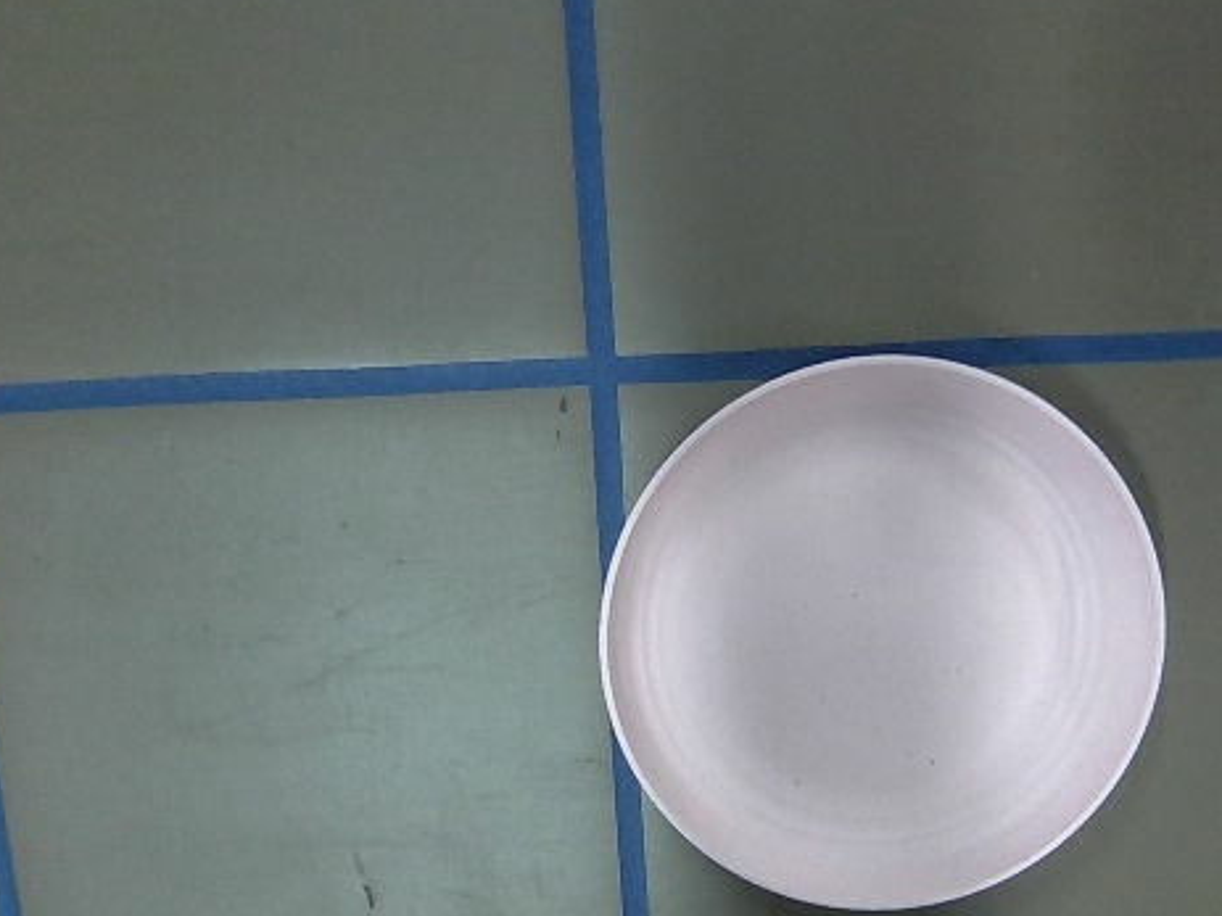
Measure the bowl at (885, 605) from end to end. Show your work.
Real size ≈ 19.9 cm
Edge pixels: (600, 633), (1162, 633)
Size in pixels = 1162 - 600 = 562 px
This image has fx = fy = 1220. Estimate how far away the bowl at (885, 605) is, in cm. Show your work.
Depth = focal length · real size / size in pixels = 1220 · 19.9 / 562 = 43.2 cm
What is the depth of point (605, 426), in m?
0.440
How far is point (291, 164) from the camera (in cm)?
42.0
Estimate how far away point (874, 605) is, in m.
0.452
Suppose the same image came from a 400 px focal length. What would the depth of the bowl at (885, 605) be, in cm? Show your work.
Depth = focal length · real size / size in pixels = 400 · 19.9 / 562 = 14.2 cm
